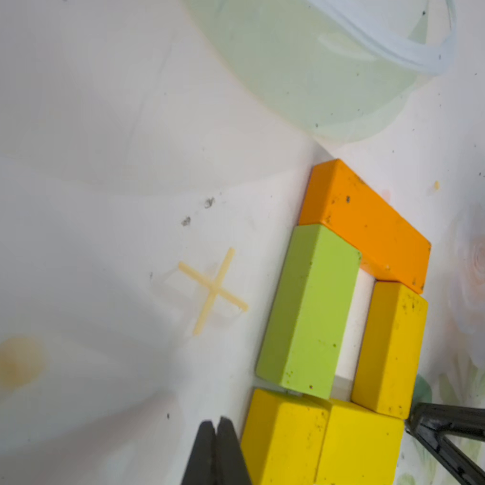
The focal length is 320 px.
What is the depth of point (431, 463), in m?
0.21
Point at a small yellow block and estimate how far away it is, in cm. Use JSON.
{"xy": [360, 449], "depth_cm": 14.1}
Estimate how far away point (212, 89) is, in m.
0.12
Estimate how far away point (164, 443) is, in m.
0.11
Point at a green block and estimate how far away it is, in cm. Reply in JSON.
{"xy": [303, 336], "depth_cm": 12.1}
